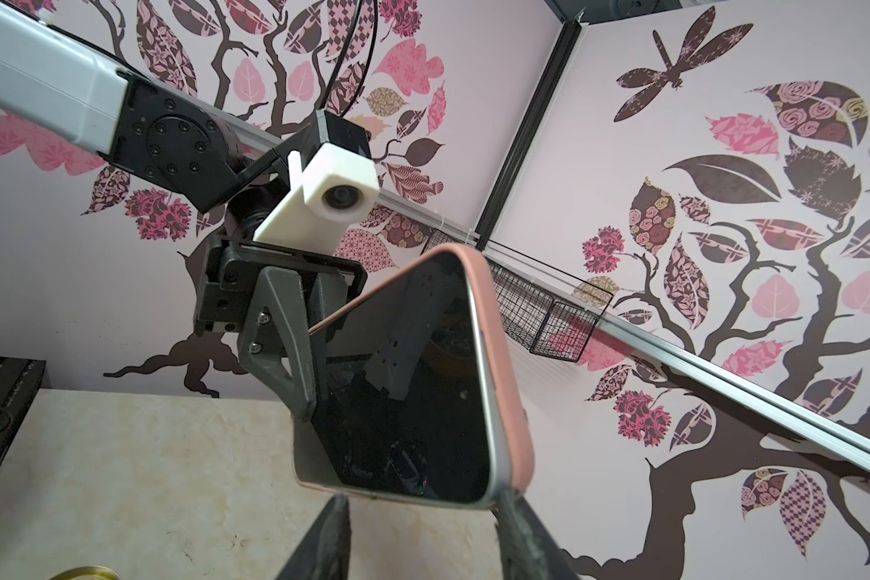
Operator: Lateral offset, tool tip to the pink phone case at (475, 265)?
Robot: 1.4 cm to the right
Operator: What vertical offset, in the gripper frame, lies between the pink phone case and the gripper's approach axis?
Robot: 5.1 cm up
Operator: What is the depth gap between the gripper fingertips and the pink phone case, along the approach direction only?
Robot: roughly 3.8 cm
